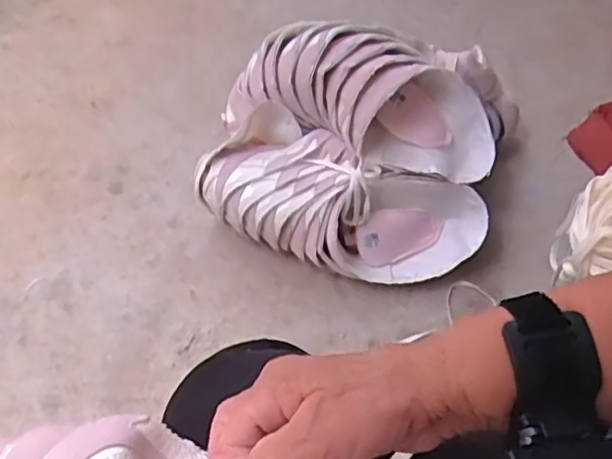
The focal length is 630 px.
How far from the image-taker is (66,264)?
3.346 ft

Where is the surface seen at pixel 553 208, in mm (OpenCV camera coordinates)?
(410, -35, 1049)

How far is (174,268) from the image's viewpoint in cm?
99.8

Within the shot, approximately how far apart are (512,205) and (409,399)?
872mm

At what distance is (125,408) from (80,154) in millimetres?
526

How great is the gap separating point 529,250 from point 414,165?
0.23m

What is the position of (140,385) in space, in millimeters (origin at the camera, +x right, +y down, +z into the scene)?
(-227, 215, 870)

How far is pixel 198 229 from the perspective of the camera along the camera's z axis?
1.05 metres

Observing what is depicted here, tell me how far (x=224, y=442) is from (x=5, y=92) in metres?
1.22

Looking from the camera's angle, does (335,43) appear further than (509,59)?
No

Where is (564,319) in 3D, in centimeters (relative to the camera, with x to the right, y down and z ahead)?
(11.3, 3.9, 27.6)

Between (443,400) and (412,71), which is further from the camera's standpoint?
(412,71)

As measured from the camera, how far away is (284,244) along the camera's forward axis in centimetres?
93.2

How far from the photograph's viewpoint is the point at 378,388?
10.59 inches

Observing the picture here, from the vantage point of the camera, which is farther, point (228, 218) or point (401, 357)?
point (228, 218)

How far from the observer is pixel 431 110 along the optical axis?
37.11 inches

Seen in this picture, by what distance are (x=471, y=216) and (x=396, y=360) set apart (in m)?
0.66

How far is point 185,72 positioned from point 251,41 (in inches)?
6.67

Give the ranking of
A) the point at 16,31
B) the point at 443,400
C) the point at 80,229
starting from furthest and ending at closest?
1. the point at 16,31
2. the point at 80,229
3. the point at 443,400

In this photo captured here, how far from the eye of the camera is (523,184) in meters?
1.08

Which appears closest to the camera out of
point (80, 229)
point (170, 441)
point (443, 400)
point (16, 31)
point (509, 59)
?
point (443, 400)

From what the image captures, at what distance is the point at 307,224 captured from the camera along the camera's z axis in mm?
887

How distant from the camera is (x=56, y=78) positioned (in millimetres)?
1301
